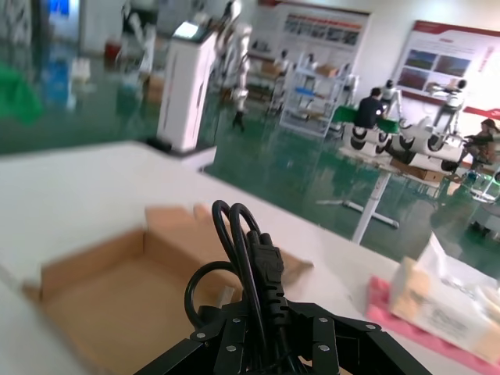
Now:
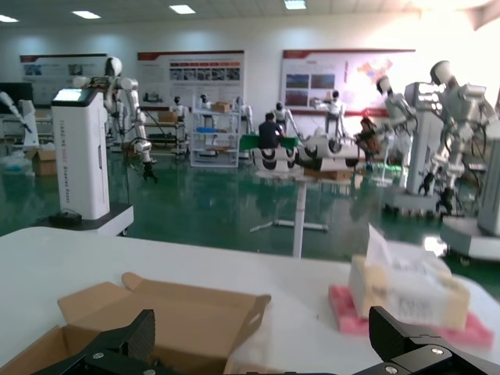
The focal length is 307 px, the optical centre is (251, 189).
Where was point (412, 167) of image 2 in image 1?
out of view
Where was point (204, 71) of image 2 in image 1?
[320, 28]
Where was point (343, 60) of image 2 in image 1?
[487, 45]
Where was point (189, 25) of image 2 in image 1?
out of view
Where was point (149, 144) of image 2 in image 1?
[246, 94]
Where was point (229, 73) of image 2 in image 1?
[346, 35]
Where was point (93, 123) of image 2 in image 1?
[201, 62]
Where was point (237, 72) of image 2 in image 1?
[354, 36]
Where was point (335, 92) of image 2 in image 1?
[462, 82]
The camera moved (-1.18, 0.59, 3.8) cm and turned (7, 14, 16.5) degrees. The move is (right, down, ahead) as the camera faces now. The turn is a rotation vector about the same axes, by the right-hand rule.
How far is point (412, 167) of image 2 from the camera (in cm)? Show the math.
In image 1: out of view, so can't triangulate
Depth by eye: about 297.0 cm
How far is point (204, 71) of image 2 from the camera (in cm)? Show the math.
In image 1: (320, 28)
Lens distortion: small
Corrected for the turn = (320, 28) rotated by (-7, -14, -16.5) degrees = (203, 72)
Shift in x = 203 - 204 = -1 px, too small to triangulate
Depth by eye: about 636.7 cm
